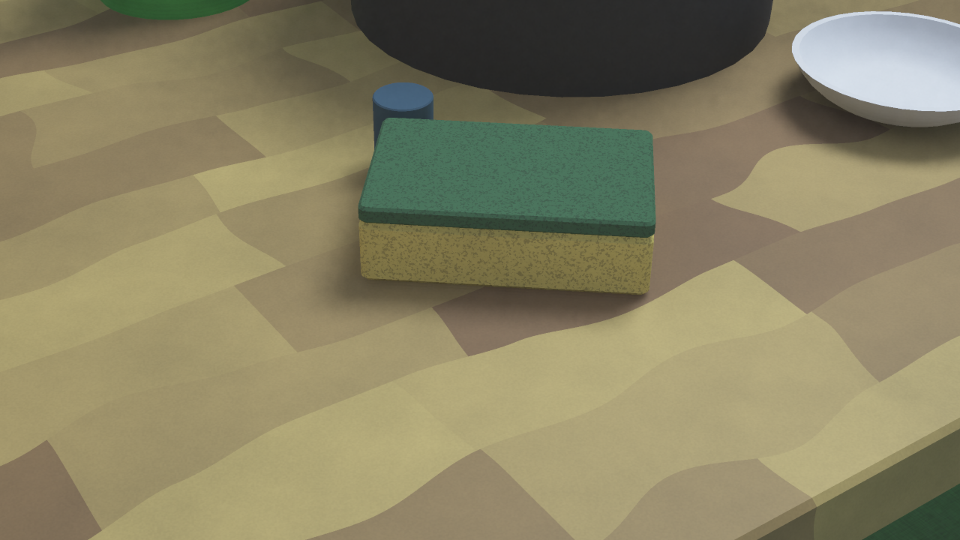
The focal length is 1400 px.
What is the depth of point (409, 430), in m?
0.402
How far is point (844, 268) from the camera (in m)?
0.472
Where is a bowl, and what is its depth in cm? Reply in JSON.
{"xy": [885, 66], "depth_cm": 59.0}
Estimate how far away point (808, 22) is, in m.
0.635
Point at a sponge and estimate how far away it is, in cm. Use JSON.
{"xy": [509, 206], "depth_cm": 44.7}
